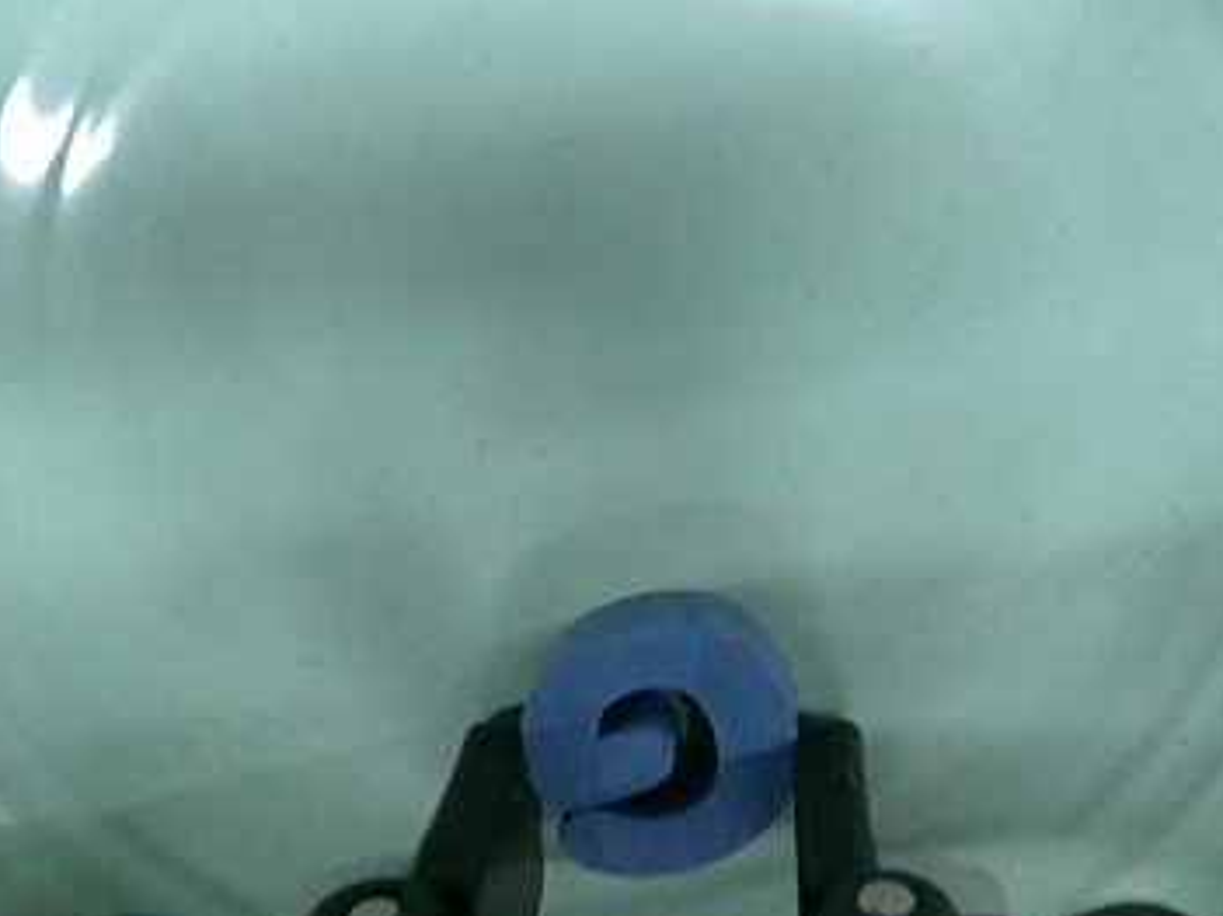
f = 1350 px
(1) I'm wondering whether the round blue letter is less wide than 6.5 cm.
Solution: yes
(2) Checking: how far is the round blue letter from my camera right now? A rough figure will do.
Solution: ~15 cm
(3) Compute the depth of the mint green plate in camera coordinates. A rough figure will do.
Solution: ~14 cm
